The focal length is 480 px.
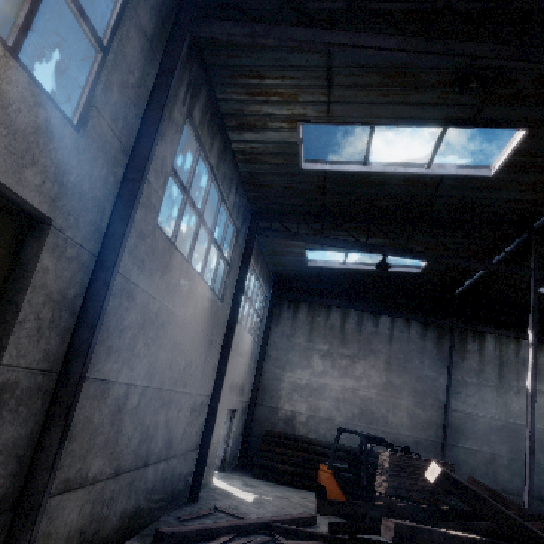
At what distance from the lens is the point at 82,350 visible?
5.26m

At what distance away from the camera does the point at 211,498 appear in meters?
12.9

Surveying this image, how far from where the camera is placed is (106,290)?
5397 millimetres

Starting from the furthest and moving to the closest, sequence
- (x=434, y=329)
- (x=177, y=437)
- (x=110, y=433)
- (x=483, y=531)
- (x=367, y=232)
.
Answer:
(x=434, y=329)
(x=367, y=232)
(x=177, y=437)
(x=483, y=531)
(x=110, y=433)

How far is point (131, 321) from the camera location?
684 cm

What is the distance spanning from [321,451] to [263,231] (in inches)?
364

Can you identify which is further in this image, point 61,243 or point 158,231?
point 158,231

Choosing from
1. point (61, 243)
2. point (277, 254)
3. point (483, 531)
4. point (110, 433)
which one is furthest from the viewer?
point (277, 254)

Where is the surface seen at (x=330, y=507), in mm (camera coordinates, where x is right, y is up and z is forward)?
(1093, -4377, 9201)

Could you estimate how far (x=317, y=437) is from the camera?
2009 cm

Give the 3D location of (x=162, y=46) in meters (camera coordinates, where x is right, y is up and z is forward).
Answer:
(-1.47, 3.05, 6.22)

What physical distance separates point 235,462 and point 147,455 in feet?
38.3

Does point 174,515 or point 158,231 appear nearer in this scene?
point 158,231

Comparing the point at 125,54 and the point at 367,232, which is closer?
the point at 125,54

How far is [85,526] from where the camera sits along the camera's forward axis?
6.57 meters

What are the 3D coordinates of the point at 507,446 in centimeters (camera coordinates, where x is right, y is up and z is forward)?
(932, -685, 1941)

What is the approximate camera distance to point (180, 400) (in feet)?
33.0

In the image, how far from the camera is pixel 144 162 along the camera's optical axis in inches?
230

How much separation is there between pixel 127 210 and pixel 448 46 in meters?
4.54

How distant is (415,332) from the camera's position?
20904mm

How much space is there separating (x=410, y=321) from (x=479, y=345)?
2.93 metres

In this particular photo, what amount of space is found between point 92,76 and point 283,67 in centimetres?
397

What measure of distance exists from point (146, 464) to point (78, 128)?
6187 mm
